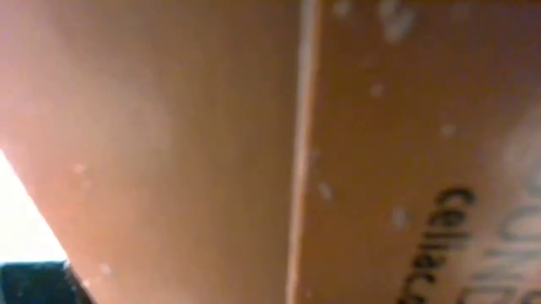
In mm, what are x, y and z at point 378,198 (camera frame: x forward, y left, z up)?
(36, -14, -6)

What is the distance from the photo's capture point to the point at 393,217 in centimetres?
3.7

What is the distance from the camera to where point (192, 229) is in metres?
0.04

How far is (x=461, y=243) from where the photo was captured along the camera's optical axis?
0.04m

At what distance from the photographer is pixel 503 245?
0.121 feet

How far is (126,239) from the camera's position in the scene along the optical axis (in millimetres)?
42

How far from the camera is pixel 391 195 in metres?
0.04

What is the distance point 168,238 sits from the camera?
4.1cm

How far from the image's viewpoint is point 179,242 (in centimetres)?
4.2

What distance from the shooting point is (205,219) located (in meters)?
0.04
